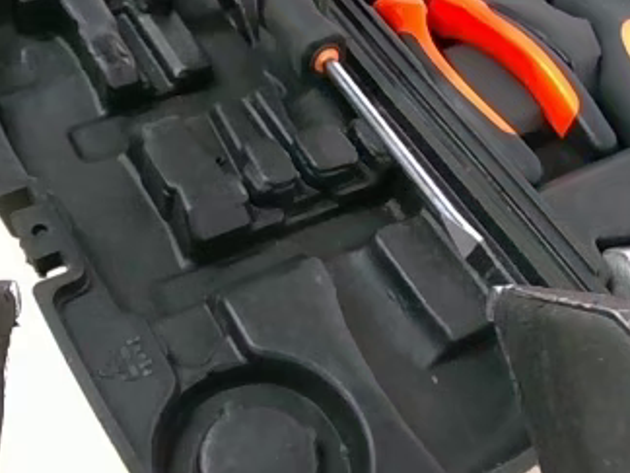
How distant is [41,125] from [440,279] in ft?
0.494

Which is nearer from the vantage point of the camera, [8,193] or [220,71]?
[8,193]

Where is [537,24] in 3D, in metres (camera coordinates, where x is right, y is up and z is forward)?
(0.084, 0.080, 0.314)

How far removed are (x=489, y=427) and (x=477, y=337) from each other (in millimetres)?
30

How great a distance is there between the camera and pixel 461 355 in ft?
0.780

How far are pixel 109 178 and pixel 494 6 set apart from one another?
16.4cm

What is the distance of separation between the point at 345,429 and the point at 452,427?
0.031 metres

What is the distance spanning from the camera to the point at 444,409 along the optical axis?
8.80 inches

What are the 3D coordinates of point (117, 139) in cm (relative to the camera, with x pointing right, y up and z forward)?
(-7.1, 3.5, 27.6)

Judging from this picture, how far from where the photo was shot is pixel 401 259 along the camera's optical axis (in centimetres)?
25.0

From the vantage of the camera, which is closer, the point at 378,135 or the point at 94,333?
the point at 94,333

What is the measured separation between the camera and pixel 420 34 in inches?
11.95

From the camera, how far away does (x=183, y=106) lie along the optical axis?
0.287 meters

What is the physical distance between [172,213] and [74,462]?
0.285 ft

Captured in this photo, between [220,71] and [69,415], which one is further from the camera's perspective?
[220,71]

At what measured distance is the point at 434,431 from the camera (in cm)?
21.8

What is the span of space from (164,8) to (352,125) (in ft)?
0.305

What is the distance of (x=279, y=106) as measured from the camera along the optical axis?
0.281m

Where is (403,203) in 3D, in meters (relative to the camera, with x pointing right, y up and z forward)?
(0.029, 0.011, 0.270)

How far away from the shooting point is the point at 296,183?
261 mm

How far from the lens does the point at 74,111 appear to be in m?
0.282
